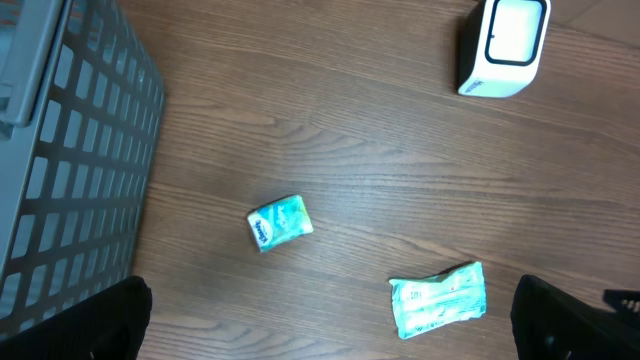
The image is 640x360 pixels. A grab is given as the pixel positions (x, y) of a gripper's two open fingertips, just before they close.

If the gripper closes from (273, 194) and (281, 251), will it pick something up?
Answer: Yes

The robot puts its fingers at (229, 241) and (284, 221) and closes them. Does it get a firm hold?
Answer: No

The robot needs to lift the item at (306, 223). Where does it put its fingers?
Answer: [[270, 195], [290, 246]]

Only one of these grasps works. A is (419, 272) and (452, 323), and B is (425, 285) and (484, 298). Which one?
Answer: A

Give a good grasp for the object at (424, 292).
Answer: [[430, 270], [444, 327]]

